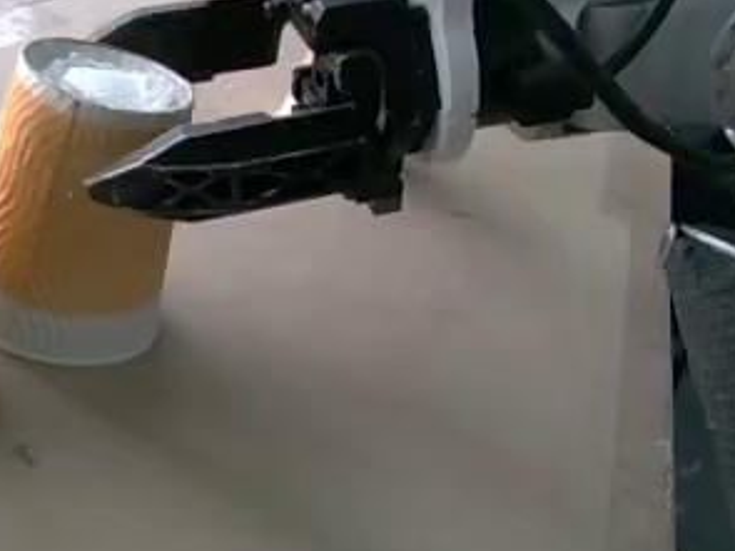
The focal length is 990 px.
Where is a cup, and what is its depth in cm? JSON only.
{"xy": [73, 265], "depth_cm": 29.1}
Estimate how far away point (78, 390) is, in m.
0.287
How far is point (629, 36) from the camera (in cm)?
30.6
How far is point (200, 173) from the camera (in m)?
0.274
